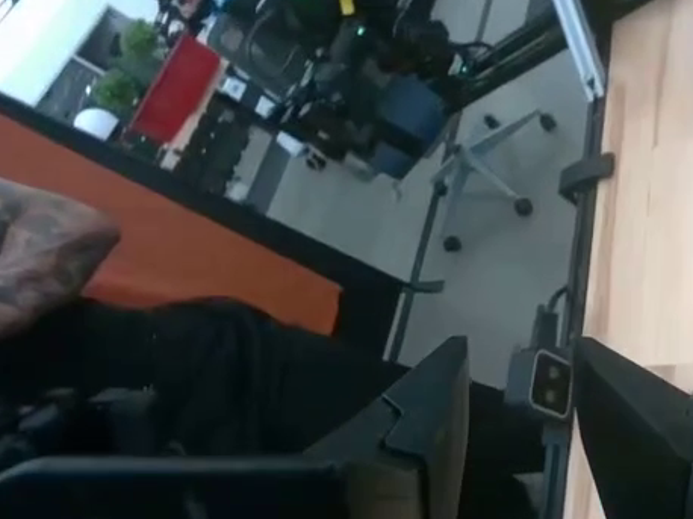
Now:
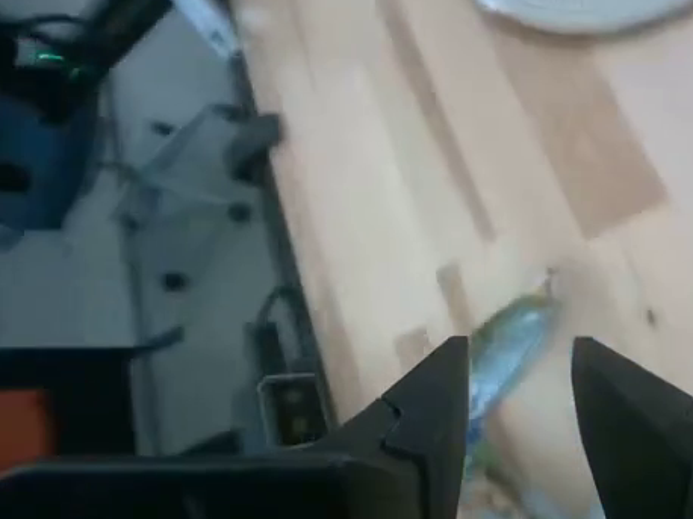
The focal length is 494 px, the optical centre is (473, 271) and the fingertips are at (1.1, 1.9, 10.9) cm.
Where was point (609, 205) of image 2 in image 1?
out of view
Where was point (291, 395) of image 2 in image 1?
[552, 371]
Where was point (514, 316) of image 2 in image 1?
out of view
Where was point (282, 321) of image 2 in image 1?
[561, 314]
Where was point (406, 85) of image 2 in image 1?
out of view
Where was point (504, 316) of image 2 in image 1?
out of view
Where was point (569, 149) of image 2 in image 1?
out of view
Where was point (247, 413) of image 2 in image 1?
[518, 368]
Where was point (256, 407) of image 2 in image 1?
[525, 369]
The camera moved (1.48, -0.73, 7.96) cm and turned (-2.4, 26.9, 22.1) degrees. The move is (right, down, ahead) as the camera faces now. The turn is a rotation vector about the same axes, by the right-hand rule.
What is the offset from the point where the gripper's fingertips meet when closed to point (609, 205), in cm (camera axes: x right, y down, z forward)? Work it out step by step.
Match in image 1: out of view, so can't triangulate
Depth by eye ≈ 25.5 cm
Right of the camera = (x - centre x) × depth / focal length = (609 - 473) × 25.5 / 494 = 7.0 cm
Down from the camera = (y - centre y) × depth / focal length = (205 - 271) × 25.5 / 494 = -3.4 cm
From the fingertips = (right, down, depth) - fingertips = (7.0, -3.4, 25.5) - (1.1, 1.9, 10.9) = (5.9, -5.3, 14.6) cm
Between the fingers? no
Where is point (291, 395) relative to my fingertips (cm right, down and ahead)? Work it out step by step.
Match in image 1: (552, 371)
Lens distortion: small
Without the rotation = (552, 371) rotated by (2.4, -26.9, -22.1) degrees = (350, 359)
Parallax in x = 350 - 291 = 59 px
Pixels from centre = 350 - 473 = -123 px
Depth = (focal length × move right - pixels from centre × move ahead) / parallax = (494 × 1.48 - (-123) × 7.96) / 59 = (731.12 - (-979.08)) / 59 = 1710.2 / 59 = 29.0 cm
Right of the camera ≈ -10.8 cm
Down from the camera ≈ 7.4 cm
From the fingertips = (right, down, depth) - fingertips = (-10.8, 7.4, 29.0) - (1.1, 1.9, 10.9) = (-11.9, 5.5, 18.1) cm
Between the fingers? no
